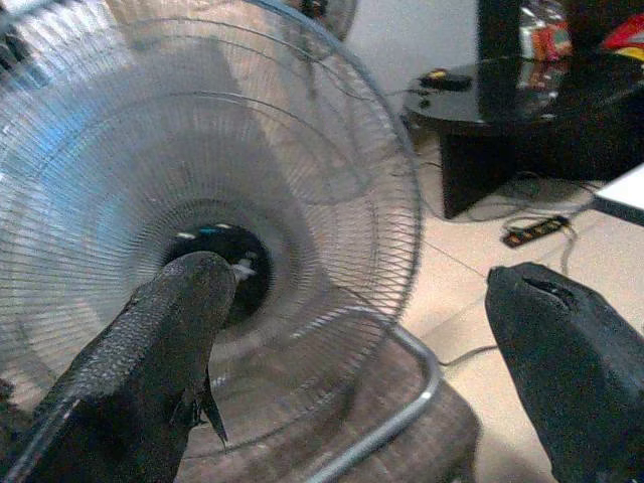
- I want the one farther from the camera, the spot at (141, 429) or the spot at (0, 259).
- That's the spot at (0, 259).
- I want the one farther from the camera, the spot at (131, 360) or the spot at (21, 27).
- That's the spot at (21, 27).
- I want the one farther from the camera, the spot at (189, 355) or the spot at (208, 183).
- That's the spot at (208, 183).
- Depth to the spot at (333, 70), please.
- Approximately 0.309m.
